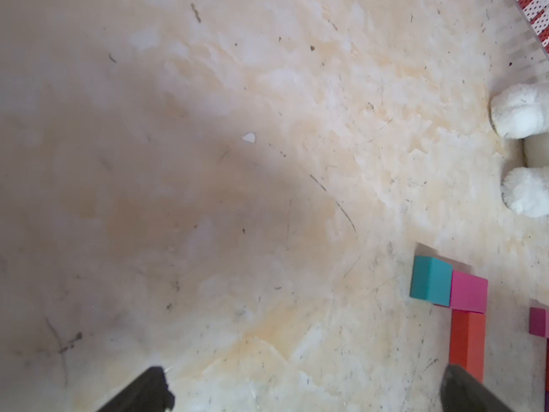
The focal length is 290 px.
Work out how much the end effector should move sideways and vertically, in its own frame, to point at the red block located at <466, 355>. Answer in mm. The sideways and vertical offset from the gripper's axis to the red block located at <466, 355> is 134 millimetres to the right and 109 millimetres down.
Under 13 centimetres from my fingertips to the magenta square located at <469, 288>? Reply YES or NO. NO
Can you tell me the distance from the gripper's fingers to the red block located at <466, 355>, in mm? The fingertips are 198 millimetres from the red block located at <466, 355>.
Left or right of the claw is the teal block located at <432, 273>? My answer: right.
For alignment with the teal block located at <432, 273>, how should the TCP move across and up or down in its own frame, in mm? Aligning the claw with the teal block located at <432, 273> in the gripper frame takes 95 millimetres to the right and 38 millimetres down.
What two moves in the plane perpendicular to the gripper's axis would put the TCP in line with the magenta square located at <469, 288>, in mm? To center the magenta square located at <469, 288> on the tool axis, the gripper moves 138 millimetres to the right and 66 millimetres down.
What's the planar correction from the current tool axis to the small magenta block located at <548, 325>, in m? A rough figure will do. In the tool frame, pointing the fingers straight at the small magenta block located at <548, 325> calls for a shift of 0.29 metres to the right and 0.17 metres down.
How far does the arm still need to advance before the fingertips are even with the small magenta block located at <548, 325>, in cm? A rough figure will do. About 18 centimetres.
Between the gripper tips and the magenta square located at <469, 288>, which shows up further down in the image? The gripper tips are further down in the image.
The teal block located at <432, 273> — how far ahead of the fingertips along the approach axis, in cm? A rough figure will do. Roughly 11 centimetres ahead of the tips.
